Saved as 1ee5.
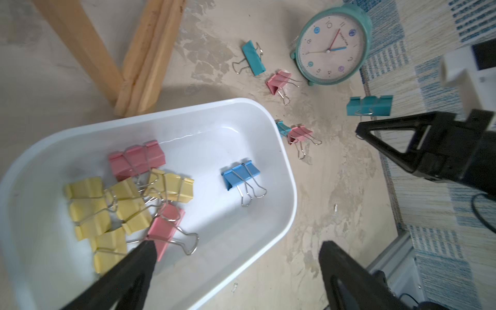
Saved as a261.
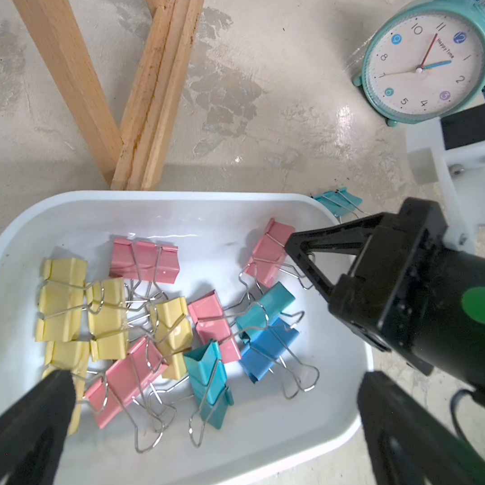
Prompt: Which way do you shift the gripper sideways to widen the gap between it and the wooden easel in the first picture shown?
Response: right

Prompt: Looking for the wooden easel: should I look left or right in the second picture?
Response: left

